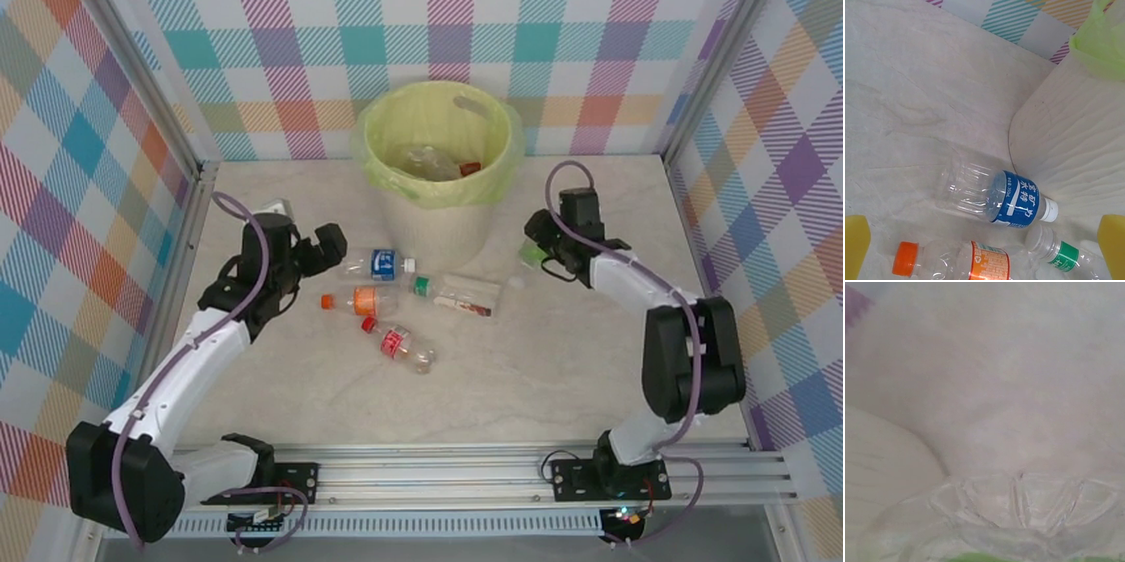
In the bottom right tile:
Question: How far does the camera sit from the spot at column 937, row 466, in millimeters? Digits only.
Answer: 281

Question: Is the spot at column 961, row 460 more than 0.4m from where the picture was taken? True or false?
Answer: false

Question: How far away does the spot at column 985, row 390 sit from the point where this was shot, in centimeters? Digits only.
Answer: 27.6

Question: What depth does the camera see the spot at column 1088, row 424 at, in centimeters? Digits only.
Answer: 22.1

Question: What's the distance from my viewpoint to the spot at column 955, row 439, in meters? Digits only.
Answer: 0.281

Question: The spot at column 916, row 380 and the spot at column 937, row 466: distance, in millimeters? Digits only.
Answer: 82

